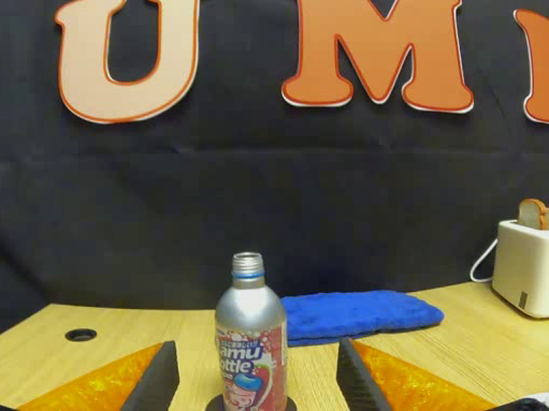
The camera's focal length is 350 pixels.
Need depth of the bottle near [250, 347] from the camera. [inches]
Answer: Relative to the camera, the bottle near [250, 347] sits at a depth of 8.7 inches.
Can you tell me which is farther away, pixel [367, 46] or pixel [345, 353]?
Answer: Of pixel [367, 46] and pixel [345, 353], the one farther from the camera is pixel [367, 46].
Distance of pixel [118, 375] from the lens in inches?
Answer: Measured from the camera, pixel [118, 375] is 4.1 inches away.
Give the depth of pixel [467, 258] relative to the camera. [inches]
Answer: Looking through the camera, pixel [467, 258] is about 24.1 inches away.
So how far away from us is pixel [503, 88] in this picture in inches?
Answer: The camera is separated from pixel [503, 88] by 20.8 inches.
